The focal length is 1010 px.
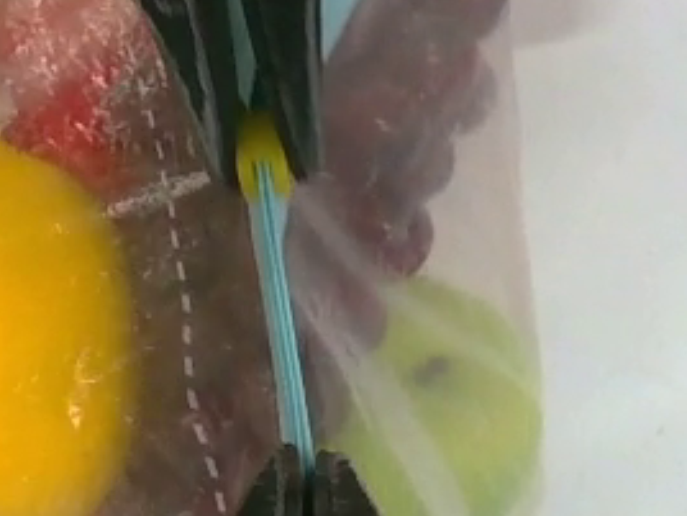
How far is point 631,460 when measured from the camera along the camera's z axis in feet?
1.349

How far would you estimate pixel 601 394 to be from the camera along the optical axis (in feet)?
1.358

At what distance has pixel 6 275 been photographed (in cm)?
19.9

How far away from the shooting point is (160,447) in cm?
21.0

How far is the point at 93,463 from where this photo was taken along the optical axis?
20.4 centimetres

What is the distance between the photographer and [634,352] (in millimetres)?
424

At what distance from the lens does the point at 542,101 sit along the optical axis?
44.1cm

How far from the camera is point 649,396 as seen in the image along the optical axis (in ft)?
1.384

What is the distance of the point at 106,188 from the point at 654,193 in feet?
0.996

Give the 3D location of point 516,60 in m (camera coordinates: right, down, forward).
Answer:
(0.073, -0.083, 0.439)

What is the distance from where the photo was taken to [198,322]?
20.6cm

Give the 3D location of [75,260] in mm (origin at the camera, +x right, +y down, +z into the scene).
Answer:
(-55, 1, 205)

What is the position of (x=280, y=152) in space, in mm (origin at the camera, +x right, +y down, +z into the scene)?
(-10, -16, 163)
